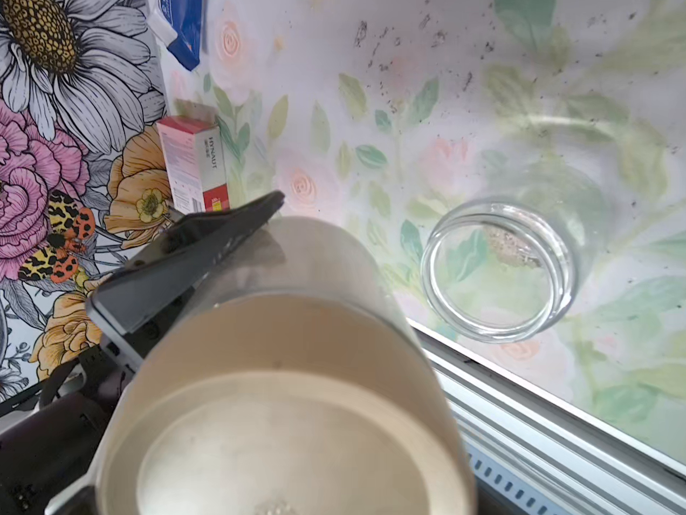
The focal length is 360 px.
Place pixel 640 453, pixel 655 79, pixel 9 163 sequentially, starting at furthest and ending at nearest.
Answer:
pixel 9 163, pixel 640 453, pixel 655 79

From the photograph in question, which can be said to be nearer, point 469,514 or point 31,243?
point 469,514

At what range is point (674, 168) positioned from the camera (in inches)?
9.85

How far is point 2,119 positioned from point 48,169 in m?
0.08

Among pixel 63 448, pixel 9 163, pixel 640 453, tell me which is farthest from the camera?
pixel 9 163

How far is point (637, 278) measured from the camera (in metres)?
0.28

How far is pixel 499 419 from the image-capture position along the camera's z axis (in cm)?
37.8

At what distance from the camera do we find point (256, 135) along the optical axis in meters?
0.46

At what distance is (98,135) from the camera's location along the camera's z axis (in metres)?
0.54

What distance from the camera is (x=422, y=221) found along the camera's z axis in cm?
36.1

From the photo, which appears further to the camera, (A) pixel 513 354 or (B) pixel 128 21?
(B) pixel 128 21

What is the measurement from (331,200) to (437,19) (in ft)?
0.59

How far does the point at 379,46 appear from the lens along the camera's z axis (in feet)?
1.06

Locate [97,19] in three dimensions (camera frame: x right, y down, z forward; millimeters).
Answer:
(-353, -319, 494)

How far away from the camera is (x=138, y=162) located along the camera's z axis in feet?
1.96

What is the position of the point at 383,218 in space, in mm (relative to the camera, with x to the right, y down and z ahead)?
(37, -35, 387)

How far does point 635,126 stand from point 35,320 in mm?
758

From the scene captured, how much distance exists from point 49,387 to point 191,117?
435 mm

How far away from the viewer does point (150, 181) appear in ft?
2.04

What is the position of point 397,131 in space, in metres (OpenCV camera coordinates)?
(0.044, -0.101, 0.342)

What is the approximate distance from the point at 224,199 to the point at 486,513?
1.684 ft

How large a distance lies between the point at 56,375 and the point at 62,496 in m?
0.08

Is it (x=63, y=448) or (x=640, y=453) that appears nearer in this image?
(x=63, y=448)
